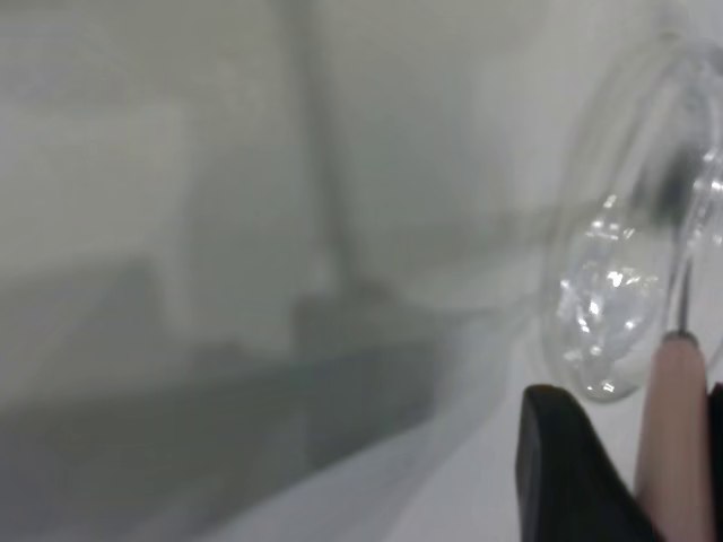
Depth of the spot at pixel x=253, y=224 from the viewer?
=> Estimated at 9.4 cm.
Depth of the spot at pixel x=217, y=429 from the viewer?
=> Estimated at 9.9 cm.
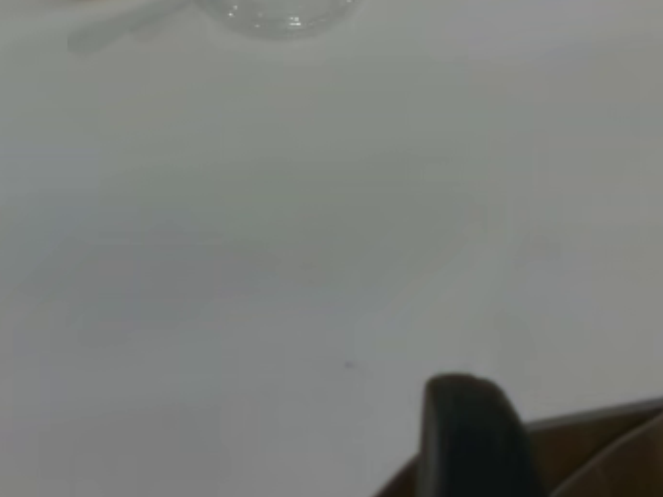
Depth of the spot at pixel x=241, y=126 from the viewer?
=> Estimated at 51.2 cm.
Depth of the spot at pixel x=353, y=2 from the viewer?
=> Estimated at 53.7 cm.
